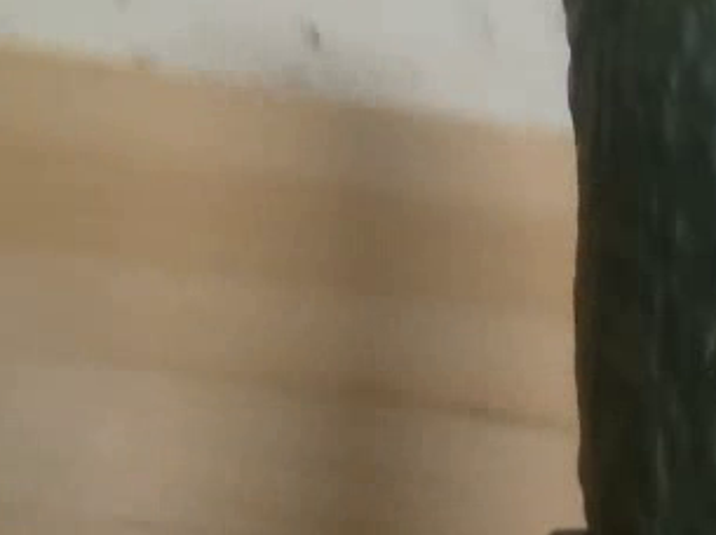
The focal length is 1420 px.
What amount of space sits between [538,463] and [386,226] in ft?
0.194

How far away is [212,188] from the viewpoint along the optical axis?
0.298m

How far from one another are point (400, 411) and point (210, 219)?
56mm

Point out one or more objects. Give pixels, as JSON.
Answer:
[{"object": "cucumber", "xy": [710, 346]}]

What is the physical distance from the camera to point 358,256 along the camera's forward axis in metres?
0.295

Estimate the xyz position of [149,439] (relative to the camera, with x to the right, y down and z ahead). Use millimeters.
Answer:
(-40, 33, 276)

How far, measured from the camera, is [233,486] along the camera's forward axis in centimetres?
27.4

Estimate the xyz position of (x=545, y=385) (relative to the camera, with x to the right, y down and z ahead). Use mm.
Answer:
(38, 24, 288)

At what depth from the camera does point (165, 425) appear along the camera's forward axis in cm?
27.7

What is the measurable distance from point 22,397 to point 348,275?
2.69 inches

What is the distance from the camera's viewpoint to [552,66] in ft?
1.101

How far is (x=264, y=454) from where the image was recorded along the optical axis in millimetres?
277

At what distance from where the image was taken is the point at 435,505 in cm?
27.6

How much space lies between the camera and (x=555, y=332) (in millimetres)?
293
